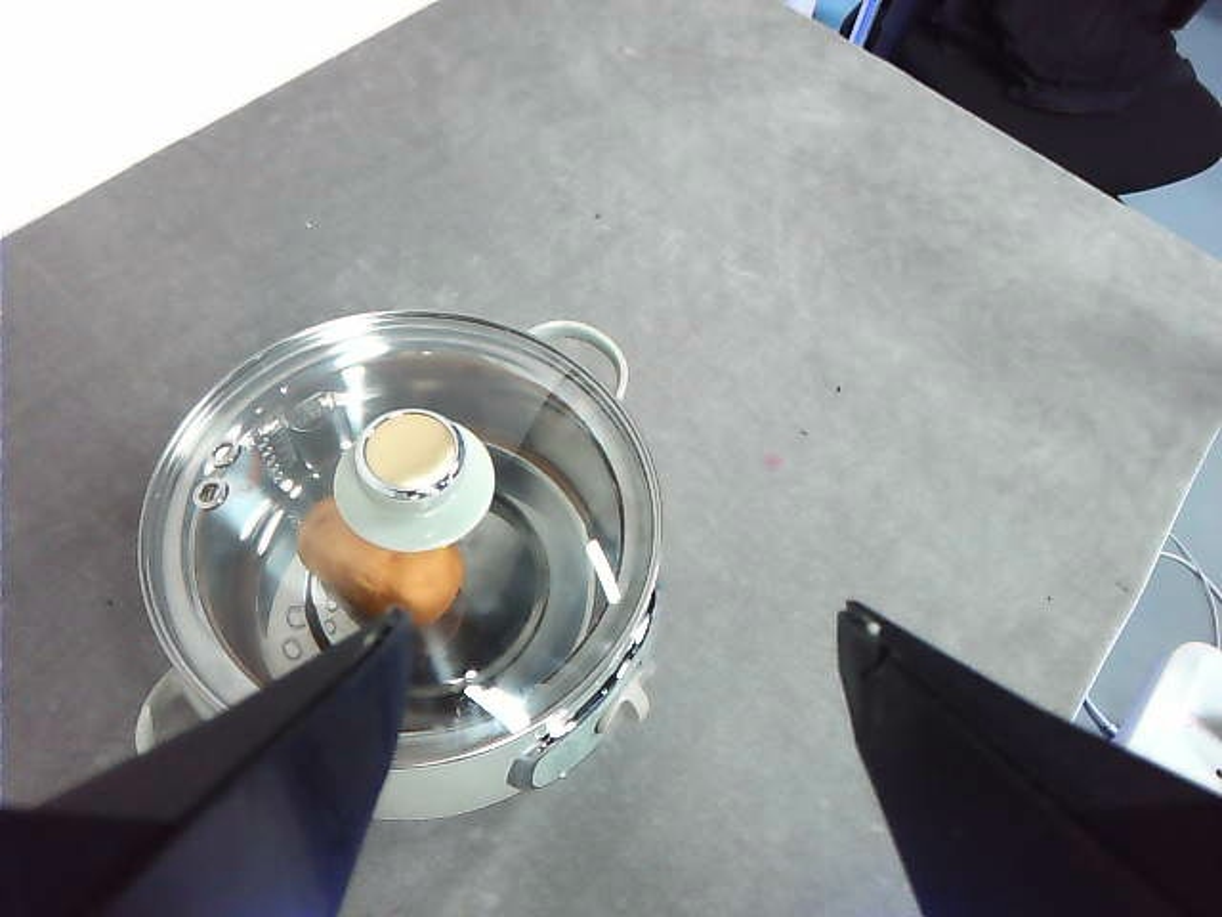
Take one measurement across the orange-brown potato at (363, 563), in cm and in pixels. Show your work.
True span ≈ 8.8 cm
Edges: (298, 538), (452, 598)
Span in pixels = √((452 - 298)² + (598 - 538)²) = 165 px
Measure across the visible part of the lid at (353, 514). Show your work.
True span ≈ 24.2 cm
Edges: (163, 458), (646, 601)
Span in pixels = √((646 - 163)² + (601 - 458)²) = 504 px
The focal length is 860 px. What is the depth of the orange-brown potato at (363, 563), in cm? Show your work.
Distance from the camera = focal length · true span / span in pixels = 860 · 8.8 / 165 = 45.9 cm
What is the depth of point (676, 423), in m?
0.630
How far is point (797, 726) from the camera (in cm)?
53.0
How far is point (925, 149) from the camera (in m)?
0.810
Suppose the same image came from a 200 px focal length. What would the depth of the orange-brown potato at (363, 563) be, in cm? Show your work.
Distance from the camera = focal length · true span / span in pixels = 200 · 8.8 / 165 = 10.7 cm
